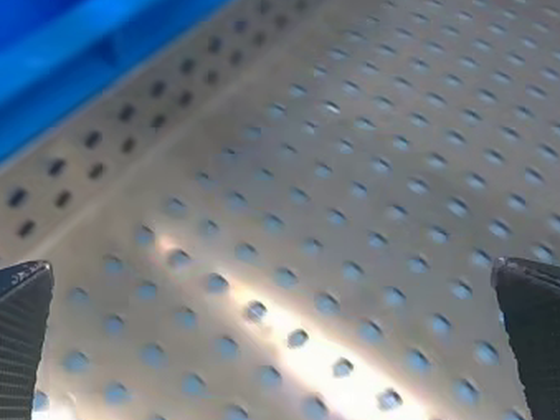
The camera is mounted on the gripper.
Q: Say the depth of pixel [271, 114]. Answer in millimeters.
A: 264 millimeters.
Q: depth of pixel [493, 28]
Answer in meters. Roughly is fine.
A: 0.32 meters.
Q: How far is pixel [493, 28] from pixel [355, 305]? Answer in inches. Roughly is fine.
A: 7 inches.
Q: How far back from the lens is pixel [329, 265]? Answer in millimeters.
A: 221 millimeters.
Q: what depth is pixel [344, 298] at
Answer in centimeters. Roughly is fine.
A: 21 centimeters.
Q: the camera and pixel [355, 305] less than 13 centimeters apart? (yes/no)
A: No.
